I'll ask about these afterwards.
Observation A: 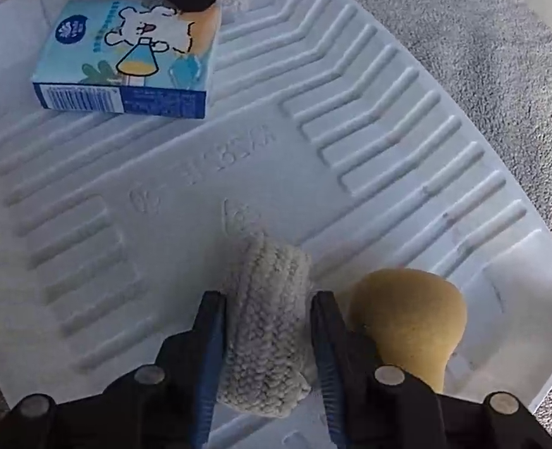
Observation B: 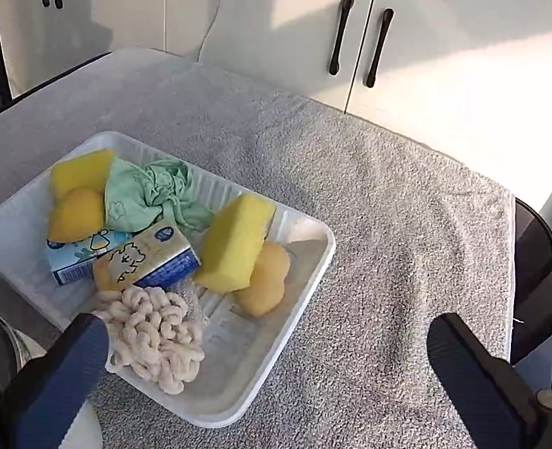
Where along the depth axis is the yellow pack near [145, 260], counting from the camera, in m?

0.261

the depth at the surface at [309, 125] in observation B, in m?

0.494

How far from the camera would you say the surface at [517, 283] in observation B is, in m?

0.362

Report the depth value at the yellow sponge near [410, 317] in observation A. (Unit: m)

0.105

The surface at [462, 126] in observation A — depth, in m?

0.147

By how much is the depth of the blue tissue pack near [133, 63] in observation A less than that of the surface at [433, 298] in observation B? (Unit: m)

0.199

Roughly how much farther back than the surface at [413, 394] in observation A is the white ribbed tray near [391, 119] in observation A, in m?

0.095

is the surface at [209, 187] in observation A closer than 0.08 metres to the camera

no

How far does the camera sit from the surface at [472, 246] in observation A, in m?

0.159

